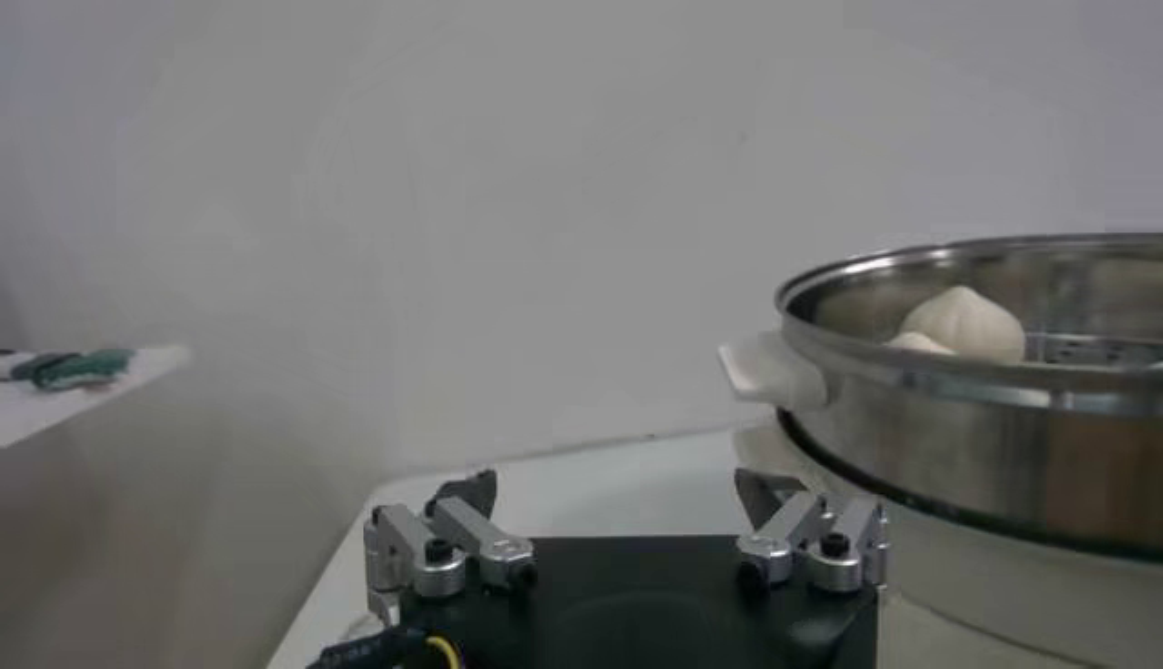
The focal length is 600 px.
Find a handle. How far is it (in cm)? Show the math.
Position in the image: (773, 377)
Opposite edges: (733, 389), (812, 363)
Size in pixels = sqrt((812 - 733)^2 + (389 - 363)^2) = 83 px
Physical size ≈ 4.3 cm
Depth = focal length * physical size / size in pixels = 600 * 4.3 / 83 = 31.1 cm
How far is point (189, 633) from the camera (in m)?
0.751
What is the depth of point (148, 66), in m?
0.580
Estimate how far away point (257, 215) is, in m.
0.622
